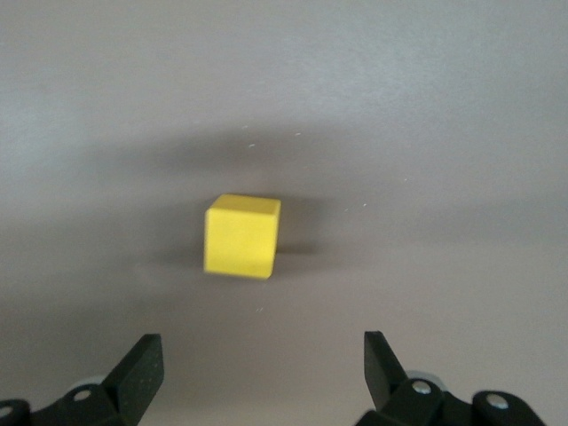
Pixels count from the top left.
How big is the sideways gap from the hand to the yellow block, and which way? -> Around 2.2 cm left.
What is the remaining forward travel for the fingers to reach the yellow block? -> About 10.1 cm.
